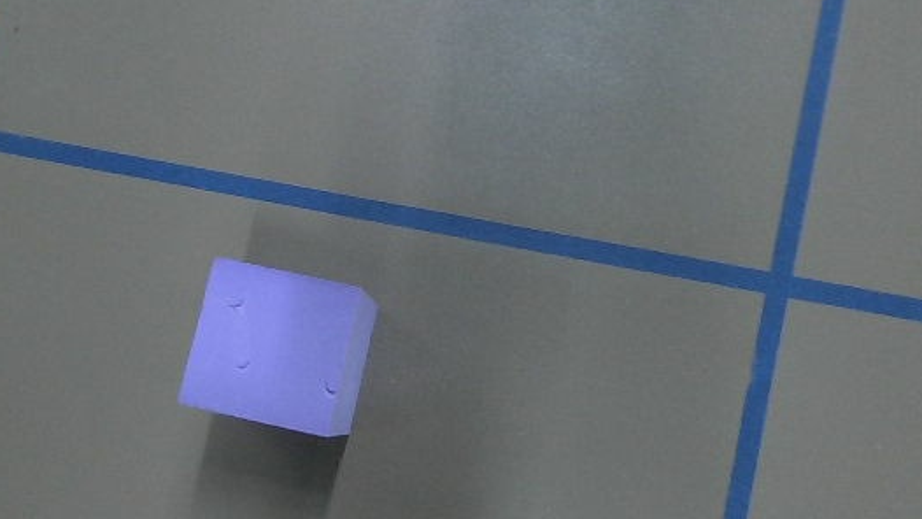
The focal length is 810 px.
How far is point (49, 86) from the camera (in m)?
0.40
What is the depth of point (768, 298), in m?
0.36
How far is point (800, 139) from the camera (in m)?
0.37
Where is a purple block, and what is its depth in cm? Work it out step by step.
Pixel: (283, 337)
Opposite edges: (262, 421), (295, 274)
Apparent size = √((295 − 262)² + (421 − 274)²) = 151 px
Physical size ≈ 5.9 cm
Depth = focal length × physical size / apparent size = 810 × 5.9 / 151 = 31.6 cm
